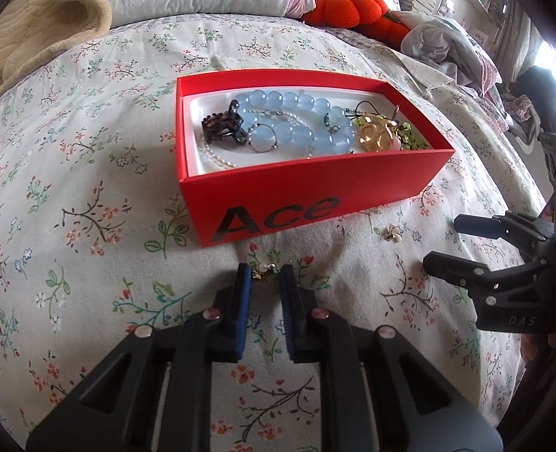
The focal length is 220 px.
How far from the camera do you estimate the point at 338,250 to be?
12.6cm

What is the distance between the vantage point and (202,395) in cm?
4.4

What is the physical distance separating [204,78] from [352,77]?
4.52 inches

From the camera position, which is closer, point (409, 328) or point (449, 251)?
point (409, 328)

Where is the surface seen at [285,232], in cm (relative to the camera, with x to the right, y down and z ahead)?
(0.4, 0.4, 13.0)

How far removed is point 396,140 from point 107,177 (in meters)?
0.199

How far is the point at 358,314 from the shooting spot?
0.360 ft

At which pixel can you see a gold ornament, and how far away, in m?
[376, 137], 0.124 m

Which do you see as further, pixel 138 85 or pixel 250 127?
pixel 138 85

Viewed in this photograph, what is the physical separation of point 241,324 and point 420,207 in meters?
0.175

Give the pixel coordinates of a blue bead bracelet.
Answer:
(299, 104)

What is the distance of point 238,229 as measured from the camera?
0.112m

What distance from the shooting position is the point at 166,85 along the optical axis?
0.634ft

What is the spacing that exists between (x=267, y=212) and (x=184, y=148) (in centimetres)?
4.9

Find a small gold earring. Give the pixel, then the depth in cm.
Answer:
[261, 272], 12.0 cm

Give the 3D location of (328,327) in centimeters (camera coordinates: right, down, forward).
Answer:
(1.8, 3.5, 7.1)

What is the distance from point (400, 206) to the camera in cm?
15.6

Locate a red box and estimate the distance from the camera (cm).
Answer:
(309, 205), 11.3 cm

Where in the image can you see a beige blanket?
(39, 36)

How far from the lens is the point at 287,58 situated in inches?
11.68

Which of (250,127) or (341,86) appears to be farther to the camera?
(341,86)

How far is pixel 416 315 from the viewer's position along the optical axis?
0.114 m
